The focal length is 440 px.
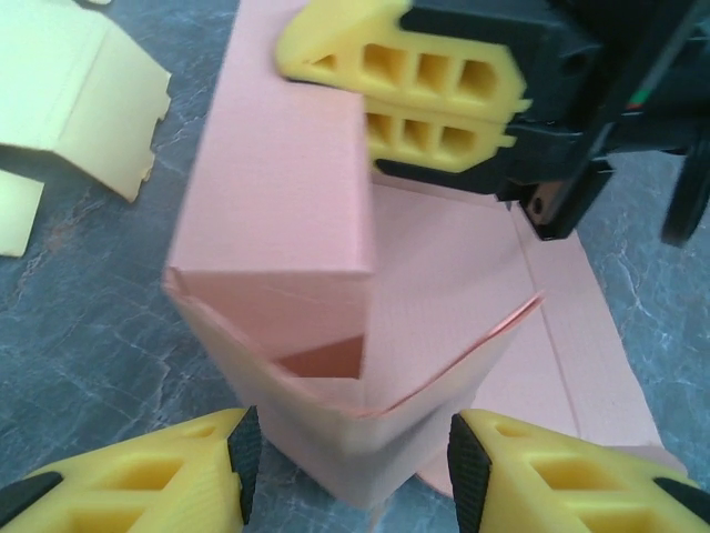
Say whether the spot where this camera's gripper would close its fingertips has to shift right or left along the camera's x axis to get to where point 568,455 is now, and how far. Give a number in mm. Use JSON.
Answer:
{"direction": "right", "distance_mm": 34}

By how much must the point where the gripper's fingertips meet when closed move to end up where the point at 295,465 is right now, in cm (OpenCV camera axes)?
(-2.1, 3.7, 6.4)

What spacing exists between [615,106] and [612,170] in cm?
3.0

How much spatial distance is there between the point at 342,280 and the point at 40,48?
209mm

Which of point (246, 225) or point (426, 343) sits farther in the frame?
point (426, 343)

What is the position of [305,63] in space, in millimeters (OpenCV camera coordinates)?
(-11, -52, 110)

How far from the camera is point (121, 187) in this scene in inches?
7.68

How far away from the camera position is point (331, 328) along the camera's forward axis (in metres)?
0.094

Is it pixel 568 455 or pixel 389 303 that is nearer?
pixel 568 455

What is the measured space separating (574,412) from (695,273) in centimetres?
17.4

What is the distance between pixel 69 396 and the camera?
0.490 ft

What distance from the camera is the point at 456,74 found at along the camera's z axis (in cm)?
10.7

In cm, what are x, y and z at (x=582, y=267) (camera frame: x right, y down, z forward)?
(14.4, 0.0, 26.8)

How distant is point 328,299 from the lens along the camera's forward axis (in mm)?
86

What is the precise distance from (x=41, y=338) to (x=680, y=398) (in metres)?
0.300

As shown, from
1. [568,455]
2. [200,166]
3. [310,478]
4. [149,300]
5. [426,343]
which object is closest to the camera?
[568,455]

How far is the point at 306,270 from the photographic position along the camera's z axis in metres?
0.080

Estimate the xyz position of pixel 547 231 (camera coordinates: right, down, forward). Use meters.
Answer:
(0.072, -0.013, 0.158)

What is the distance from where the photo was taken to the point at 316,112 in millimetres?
106

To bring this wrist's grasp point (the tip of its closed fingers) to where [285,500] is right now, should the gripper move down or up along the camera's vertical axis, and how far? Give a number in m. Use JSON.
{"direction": "down", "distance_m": 0.046}

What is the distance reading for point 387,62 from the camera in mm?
111

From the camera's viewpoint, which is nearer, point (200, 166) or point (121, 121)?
point (200, 166)

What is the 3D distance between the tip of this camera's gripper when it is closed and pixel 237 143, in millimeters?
68

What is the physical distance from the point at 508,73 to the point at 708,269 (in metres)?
0.299

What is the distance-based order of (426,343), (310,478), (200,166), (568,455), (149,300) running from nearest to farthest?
(568,455) → (200,166) → (310,478) → (149,300) → (426,343)

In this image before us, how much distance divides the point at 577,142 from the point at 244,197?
0.300 ft

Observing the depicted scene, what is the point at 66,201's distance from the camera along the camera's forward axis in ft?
0.630
